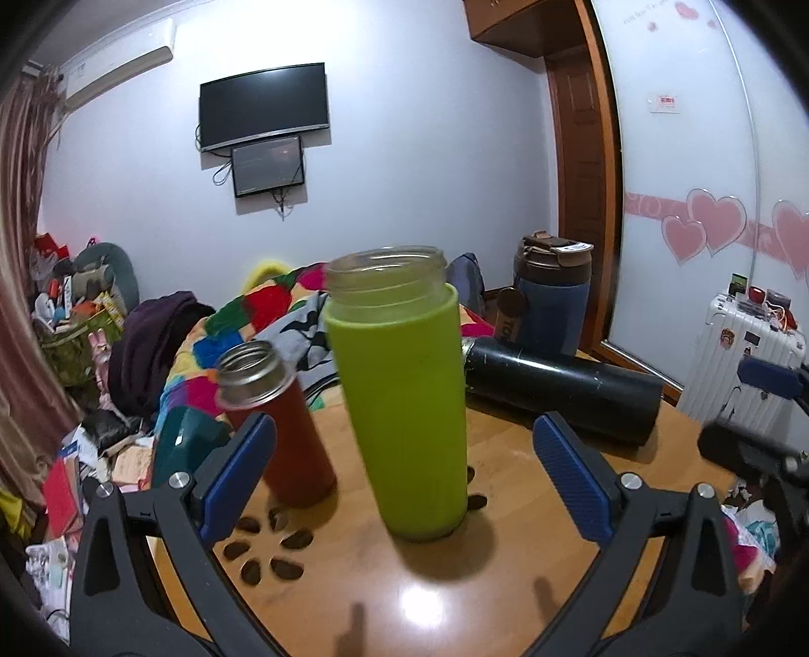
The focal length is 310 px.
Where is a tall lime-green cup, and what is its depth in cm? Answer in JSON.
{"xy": [404, 399], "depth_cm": 13.1}
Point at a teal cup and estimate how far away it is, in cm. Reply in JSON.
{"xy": [182, 445], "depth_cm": 19.8}
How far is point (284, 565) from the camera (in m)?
0.16
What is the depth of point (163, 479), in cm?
16.9
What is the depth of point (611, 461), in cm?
20.6
